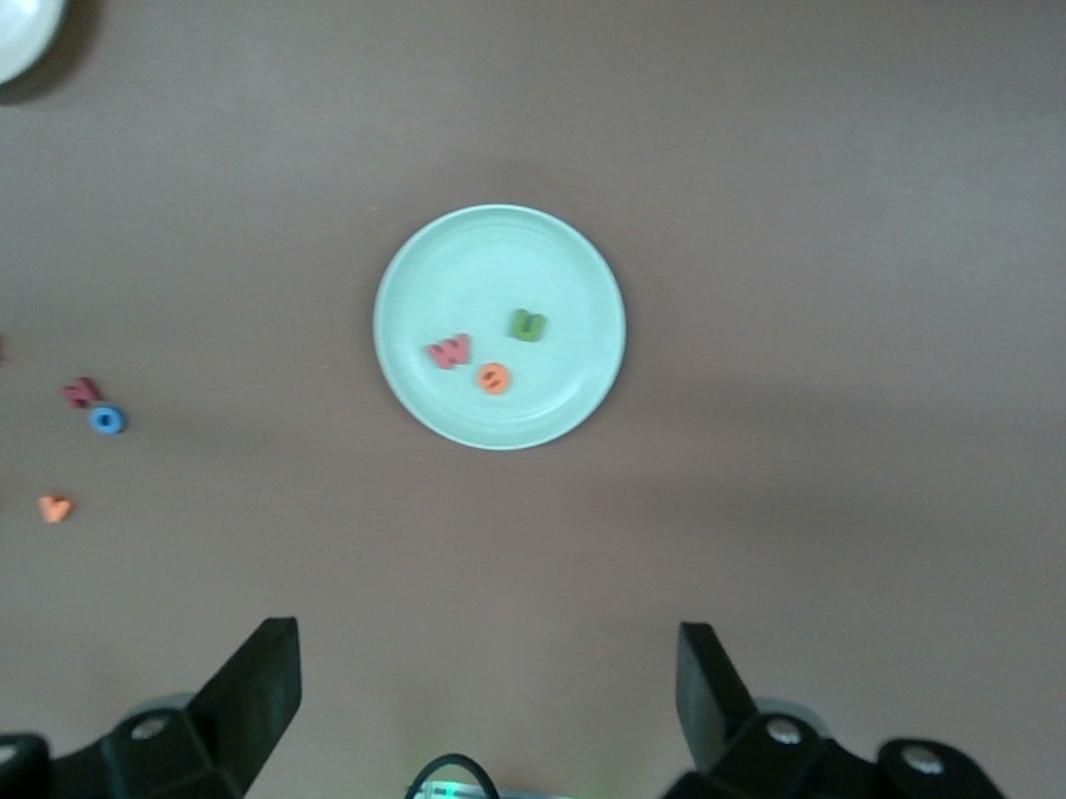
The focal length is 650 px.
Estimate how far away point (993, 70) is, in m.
0.481
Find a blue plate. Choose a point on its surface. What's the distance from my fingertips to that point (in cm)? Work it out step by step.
Where the fingertips would meet: at (494, 636), depth ≈ 16.4 cm
Blue plate: at (478, 265), depth ≈ 52.3 cm
Forward = object depth - fingertip depth = 52.3 - 16.4 = 35.9 cm
Right of the fingertips ≈ -3.6 cm
Down from the fingertips ≈ -17.0 cm
Total distance = sqrt(forward^2 + right^2 + down^2) = sqrt(35.9^2 + (-3.6)^2 + (-17.0)^2) = 39.9 cm
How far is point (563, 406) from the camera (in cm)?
54.5
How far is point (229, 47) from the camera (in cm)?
48.9
